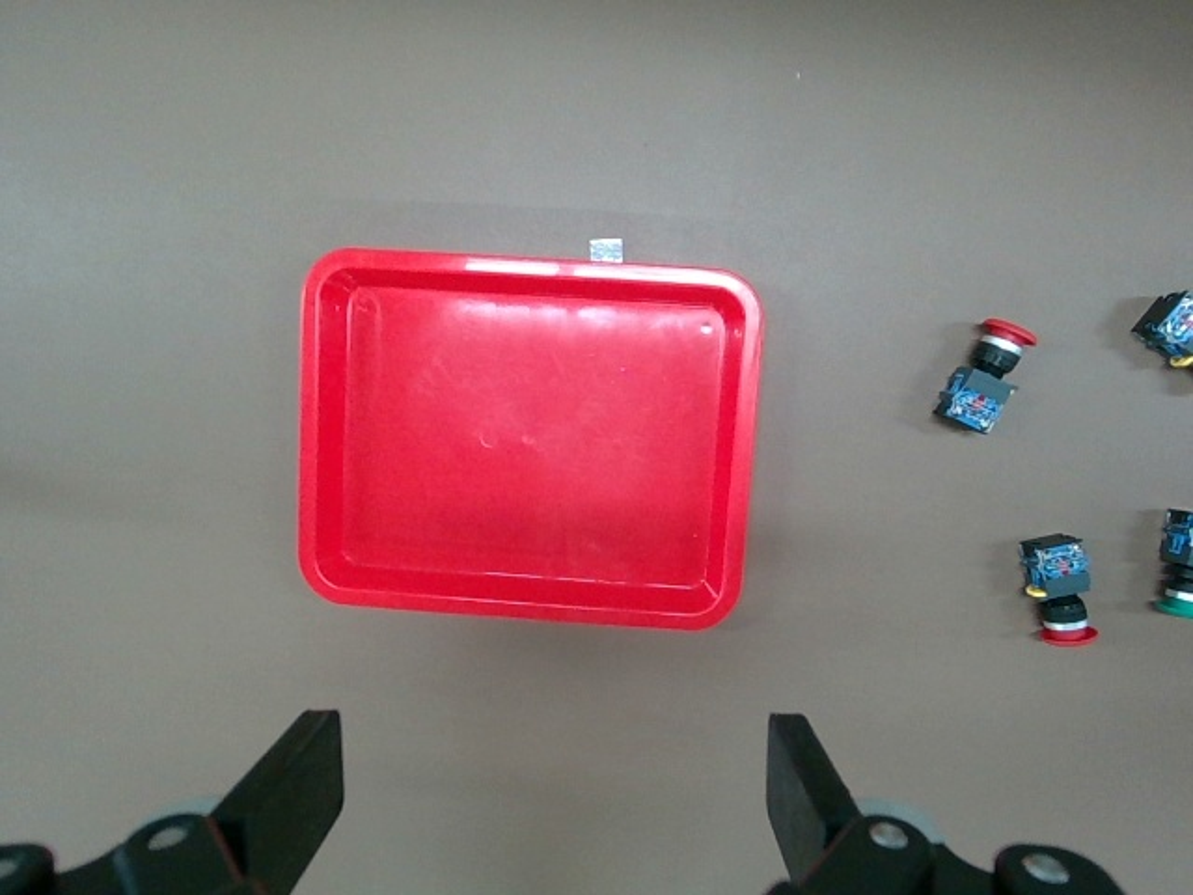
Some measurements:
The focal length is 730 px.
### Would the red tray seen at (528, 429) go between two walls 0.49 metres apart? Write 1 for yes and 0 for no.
1

